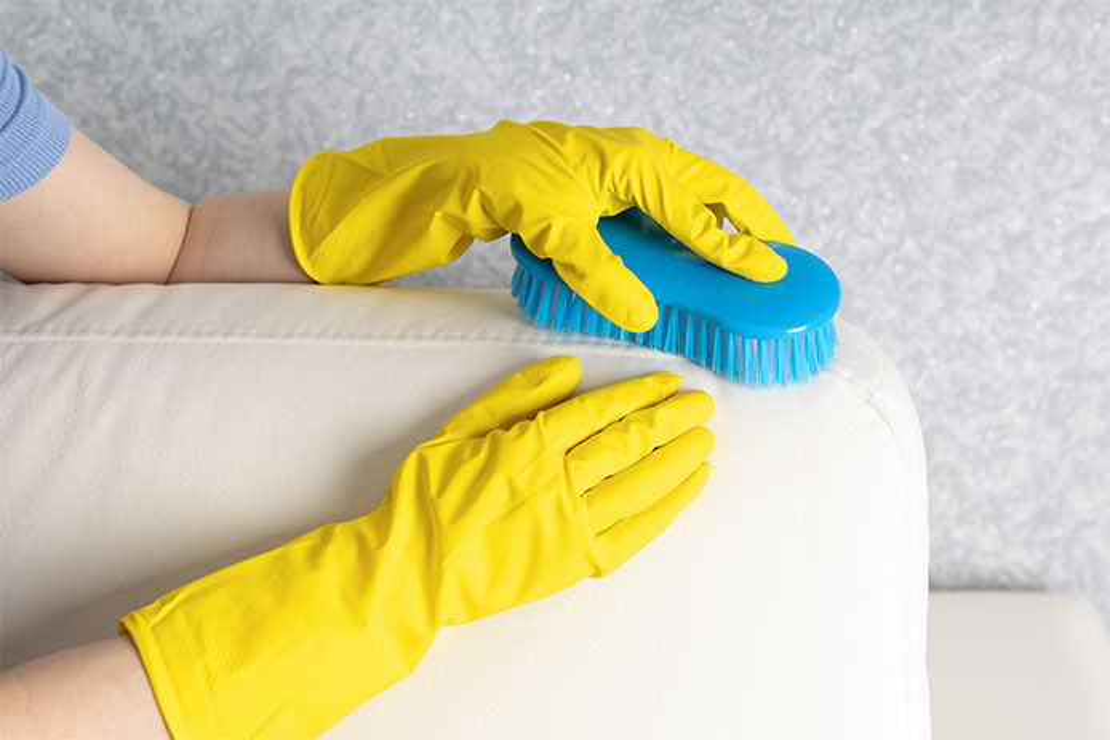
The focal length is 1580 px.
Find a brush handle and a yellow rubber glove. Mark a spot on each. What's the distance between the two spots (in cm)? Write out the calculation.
Brush handle: at (710, 282), depth ≈ 71.3 cm
Yellow rubber glove: at (530, 203), depth ≈ 72.6 cm
Offset in the image plane ≈ 8.9 cm
Depth offset = 72.6 − 71.3 = 1.3 cm
Total distance = √(offset in the image plane² + depth offset²) = √(8.9² + 1.3²) = 9.0 cm
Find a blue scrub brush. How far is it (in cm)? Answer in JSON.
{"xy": [701, 306], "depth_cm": 70.7}
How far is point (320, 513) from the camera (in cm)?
69.6
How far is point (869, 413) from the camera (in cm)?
71.8
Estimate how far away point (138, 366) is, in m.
0.732
